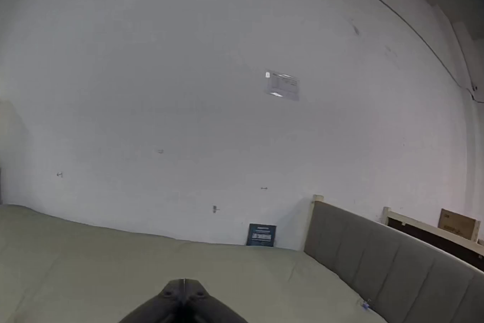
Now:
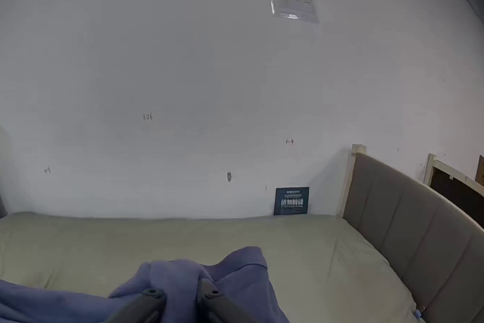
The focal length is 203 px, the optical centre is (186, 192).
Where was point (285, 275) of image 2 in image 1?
[254, 278]
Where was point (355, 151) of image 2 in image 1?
[314, 200]
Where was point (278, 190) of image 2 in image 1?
[251, 225]
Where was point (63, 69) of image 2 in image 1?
[100, 93]
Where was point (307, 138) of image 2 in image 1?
[277, 187]
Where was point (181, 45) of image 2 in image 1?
[197, 103]
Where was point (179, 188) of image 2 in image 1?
[172, 212]
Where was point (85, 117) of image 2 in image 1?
[108, 138]
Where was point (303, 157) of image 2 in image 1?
[273, 201]
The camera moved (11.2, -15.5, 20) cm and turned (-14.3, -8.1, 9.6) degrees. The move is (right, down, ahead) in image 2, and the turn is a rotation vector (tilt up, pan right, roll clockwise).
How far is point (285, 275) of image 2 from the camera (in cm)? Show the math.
Same point in image 1: (254, 278)
Lens distortion: too large to triangulate
Depth by eye: about 54.3 cm
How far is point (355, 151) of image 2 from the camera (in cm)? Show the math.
Same point in image 1: (314, 200)
Lens distortion: too large to triangulate
Depth by eye: about 70.1 cm
